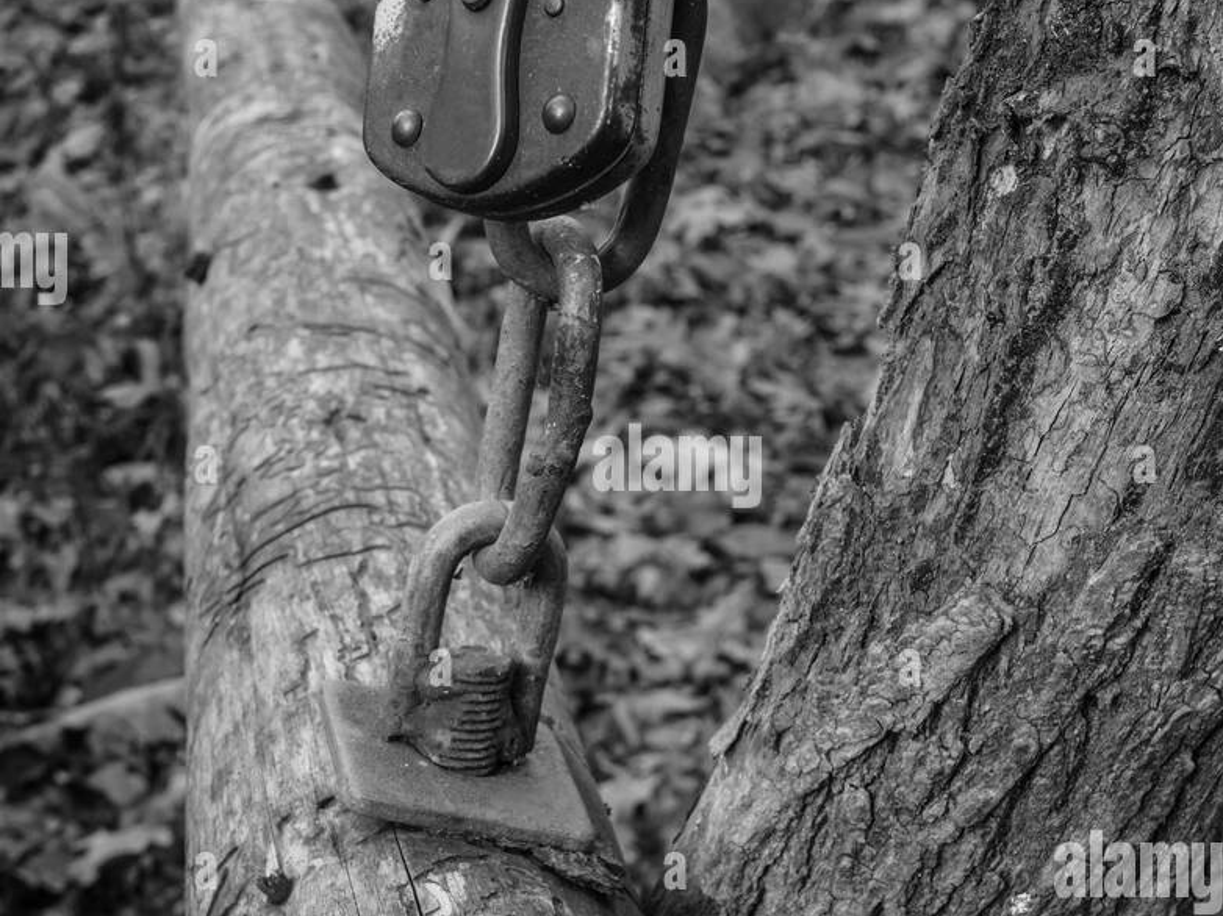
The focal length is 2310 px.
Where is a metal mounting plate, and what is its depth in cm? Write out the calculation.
Location: (451, 794)
Endpoints: (329, 740), (609, 838)
Size in the image = sqrt((609 - 329)^2 + (838 - 740)^2) = 297 px
Actual size ≈ 8.0 cm
Depth = focal length * actual size / size in the image = 2310 * 8.0 / 297 = 62.2 cm
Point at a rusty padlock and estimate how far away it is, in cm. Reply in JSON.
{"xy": [529, 21], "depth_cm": 53.5}
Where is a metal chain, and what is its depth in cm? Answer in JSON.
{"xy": [566, 239], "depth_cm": 57.1}
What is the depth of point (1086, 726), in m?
0.591
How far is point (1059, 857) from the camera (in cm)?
60.7
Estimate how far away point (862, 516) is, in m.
0.614
